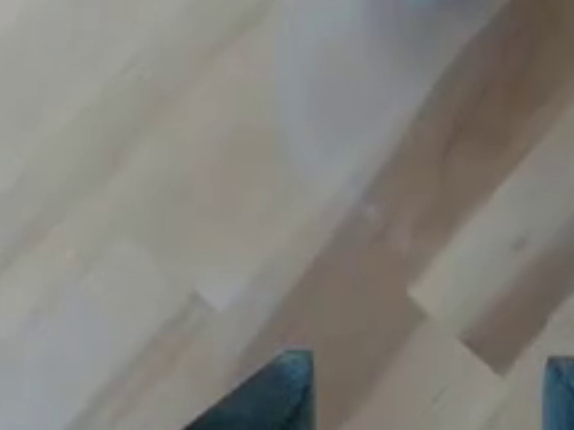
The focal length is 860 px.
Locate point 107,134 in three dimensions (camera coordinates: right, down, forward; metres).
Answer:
(-0.064, -0.029, 0.319)

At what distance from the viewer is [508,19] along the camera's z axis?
0.32m

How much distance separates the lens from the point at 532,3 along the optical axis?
0.32 metres

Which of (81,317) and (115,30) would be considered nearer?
(81,317)

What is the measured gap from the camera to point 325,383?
293 millimetres

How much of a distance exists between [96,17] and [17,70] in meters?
0.04

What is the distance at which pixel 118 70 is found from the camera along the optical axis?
0.33 metres

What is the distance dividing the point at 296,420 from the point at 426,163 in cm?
23.1

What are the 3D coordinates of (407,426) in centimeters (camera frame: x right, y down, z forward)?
(4.2, 7.2, 28.8)

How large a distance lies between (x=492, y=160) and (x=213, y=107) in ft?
0.34

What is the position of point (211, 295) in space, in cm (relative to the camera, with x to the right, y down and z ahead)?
(-2.5, 2.8, 30.3)

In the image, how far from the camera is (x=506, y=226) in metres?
0.30

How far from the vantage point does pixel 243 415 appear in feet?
0.28

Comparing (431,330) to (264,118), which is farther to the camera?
(264,118)

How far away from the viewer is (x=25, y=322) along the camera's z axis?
1.002ft

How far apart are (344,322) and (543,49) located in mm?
126

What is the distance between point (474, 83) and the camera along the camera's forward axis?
31.4 centimetres

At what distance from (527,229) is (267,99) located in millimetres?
105

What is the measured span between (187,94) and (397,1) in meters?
0.09

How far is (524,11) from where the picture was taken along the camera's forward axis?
0.32 metres
